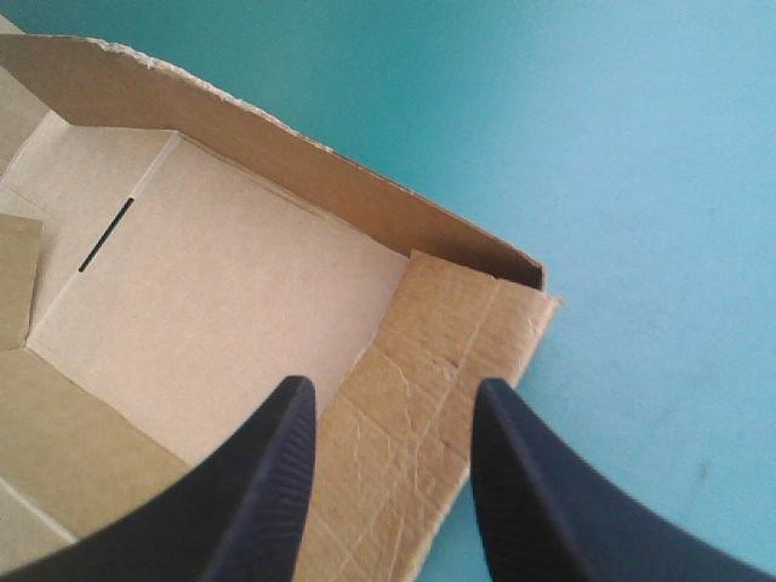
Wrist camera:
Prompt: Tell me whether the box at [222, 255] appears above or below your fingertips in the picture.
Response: above

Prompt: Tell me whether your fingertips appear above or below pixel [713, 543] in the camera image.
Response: above

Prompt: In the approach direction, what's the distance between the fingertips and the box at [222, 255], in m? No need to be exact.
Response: 0.25 m

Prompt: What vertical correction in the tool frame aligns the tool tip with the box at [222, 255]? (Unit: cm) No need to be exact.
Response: 6 cm down

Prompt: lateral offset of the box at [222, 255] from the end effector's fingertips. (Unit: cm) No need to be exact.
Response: 11 cm to the left

